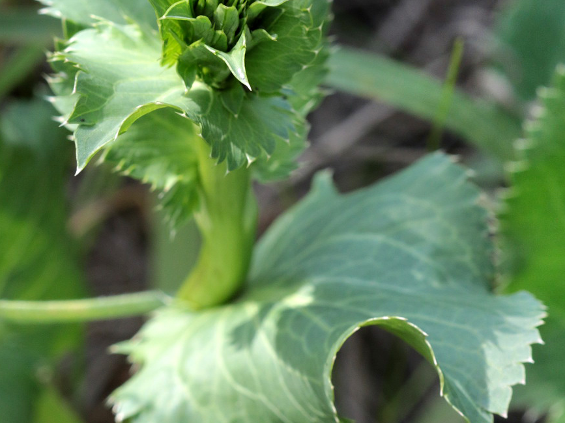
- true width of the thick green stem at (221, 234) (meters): 0.010
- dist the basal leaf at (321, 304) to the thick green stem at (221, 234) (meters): 0.022
